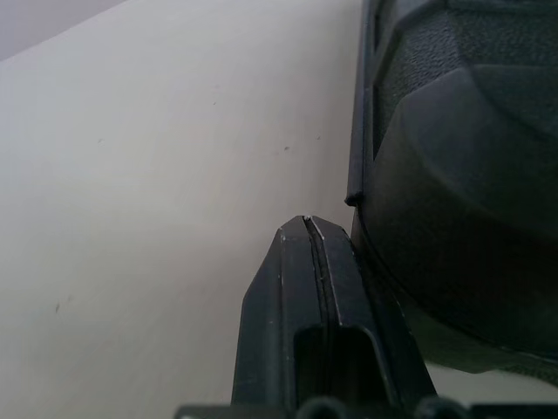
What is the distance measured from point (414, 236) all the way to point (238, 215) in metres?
0.07

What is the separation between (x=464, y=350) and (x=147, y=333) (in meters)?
0.07

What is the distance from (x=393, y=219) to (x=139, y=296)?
0.07m

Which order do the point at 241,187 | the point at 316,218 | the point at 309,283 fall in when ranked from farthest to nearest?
the point at 241,187
the point at 316,218
the point at 309,283

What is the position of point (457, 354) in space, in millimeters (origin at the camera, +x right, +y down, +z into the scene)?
(38, 30, 73)

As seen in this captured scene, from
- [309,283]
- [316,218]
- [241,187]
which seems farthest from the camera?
[241,187]

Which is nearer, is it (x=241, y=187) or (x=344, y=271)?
(x=344, y=271)

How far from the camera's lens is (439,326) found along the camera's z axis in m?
0.07

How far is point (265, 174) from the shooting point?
13.0 cm

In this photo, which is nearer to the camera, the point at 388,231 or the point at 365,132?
the point at 388,231

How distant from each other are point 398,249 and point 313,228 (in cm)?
2.2

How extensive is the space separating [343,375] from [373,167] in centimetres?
4.3

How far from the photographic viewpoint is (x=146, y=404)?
8.1 cm

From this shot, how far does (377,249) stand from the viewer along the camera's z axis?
0.07 metres

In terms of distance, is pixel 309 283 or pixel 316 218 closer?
pixel 309 283

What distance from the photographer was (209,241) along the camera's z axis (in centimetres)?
10.9

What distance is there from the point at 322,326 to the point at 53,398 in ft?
0.23

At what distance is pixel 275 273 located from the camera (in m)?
0.07

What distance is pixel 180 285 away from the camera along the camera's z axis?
0.324 feet

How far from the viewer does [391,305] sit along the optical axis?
0.208 feet

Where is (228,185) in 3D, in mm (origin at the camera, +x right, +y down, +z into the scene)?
(-19, -9, 127)

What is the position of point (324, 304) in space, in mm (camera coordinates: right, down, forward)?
(8, 16, 61)

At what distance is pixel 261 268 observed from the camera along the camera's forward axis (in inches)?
2.83
